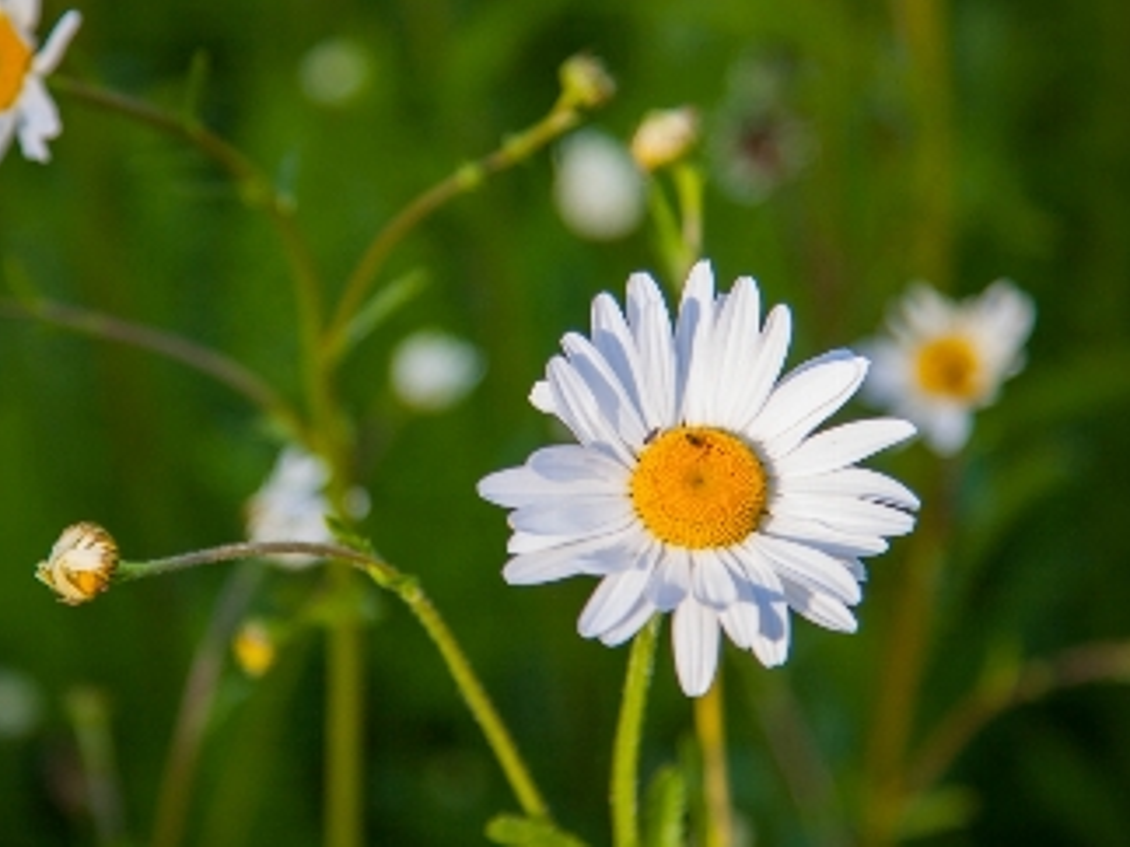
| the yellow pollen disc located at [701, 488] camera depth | 21.7 cm |
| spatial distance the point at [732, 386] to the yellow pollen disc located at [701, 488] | 1.1 cm |
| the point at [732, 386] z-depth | 22.2 cm |
